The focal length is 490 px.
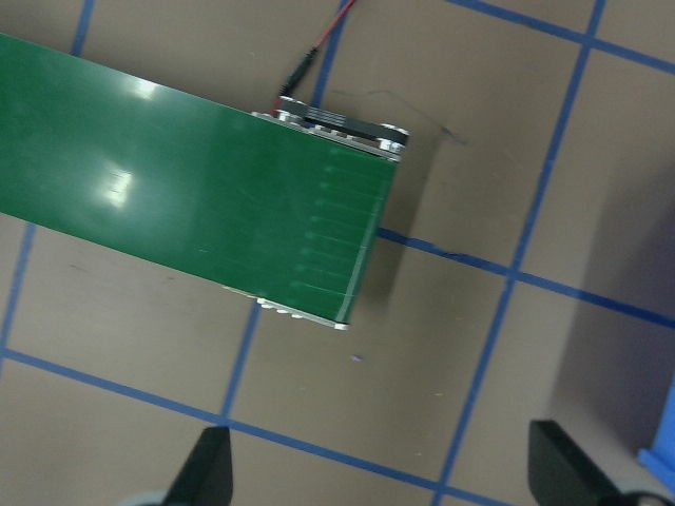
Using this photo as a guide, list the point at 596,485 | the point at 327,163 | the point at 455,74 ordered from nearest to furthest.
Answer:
the point at 596,485, the point at 327,163, the point at 455,74

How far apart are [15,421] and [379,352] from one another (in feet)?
1.296

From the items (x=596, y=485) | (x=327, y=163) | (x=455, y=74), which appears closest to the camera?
(x=596, y=485)

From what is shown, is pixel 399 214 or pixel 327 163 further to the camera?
pixel 399 214

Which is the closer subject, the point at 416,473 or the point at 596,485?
the point at 596,485

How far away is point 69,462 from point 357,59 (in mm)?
518

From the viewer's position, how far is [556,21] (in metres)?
0.474

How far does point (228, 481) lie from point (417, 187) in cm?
38.8

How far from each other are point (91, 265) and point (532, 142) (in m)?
0.464

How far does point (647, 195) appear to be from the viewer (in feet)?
1.595

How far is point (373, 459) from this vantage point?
1.686 ft

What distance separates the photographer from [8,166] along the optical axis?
1.390 ft

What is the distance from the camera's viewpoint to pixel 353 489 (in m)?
0.517

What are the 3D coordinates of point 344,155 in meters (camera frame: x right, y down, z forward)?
(0.002, -0.083, 0.416)

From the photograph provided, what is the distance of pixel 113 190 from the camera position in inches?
16.72

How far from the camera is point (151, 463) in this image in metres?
0.519

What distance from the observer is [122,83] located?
0.419 m

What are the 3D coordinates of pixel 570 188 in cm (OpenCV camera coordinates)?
(22.8, -6.4, 48.7)

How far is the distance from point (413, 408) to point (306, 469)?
13.1 centimetres

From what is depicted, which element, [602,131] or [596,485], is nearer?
[596,485]

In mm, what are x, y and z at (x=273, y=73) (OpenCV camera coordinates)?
(-67, -177, 483)

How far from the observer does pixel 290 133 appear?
41.6cm

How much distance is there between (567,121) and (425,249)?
0.617ft
